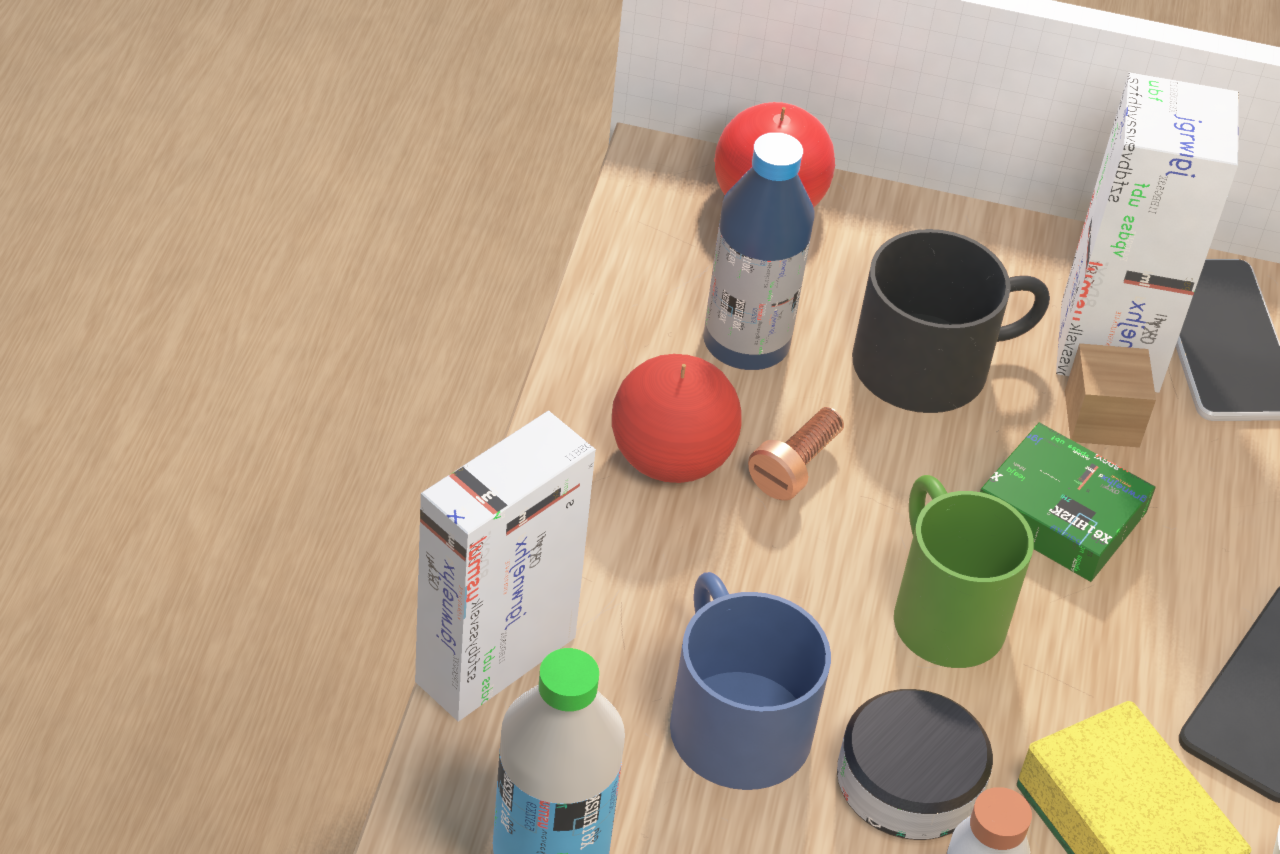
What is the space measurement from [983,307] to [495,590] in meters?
0.447

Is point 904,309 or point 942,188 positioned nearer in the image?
point 904,309

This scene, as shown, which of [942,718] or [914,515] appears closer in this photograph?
[942,718]

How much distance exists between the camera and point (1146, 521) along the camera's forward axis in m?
1.585

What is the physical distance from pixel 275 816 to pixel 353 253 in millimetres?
716

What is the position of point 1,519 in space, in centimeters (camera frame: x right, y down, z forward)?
(-61.1, 8.8, 239.2)

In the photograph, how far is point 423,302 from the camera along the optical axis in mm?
2637

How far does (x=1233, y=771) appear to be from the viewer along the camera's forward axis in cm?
145.0

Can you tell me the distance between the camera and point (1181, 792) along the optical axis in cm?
139.6

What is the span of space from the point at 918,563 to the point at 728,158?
0.376 meters

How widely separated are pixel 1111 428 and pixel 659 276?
320 mm

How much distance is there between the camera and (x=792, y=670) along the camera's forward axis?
4.761ft

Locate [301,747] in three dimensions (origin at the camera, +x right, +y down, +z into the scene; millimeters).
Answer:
(-304, 288, 2245)

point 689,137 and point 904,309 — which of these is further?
point 689,137

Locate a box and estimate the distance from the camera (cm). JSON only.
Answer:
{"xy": [1071, 499], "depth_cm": 155.6}

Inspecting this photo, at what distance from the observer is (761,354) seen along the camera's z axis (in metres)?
1.635

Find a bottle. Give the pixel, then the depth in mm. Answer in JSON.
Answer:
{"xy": [760, 259], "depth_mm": 1571}

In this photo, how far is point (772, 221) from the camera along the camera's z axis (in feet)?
5.101

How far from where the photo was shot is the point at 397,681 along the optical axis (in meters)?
2.303
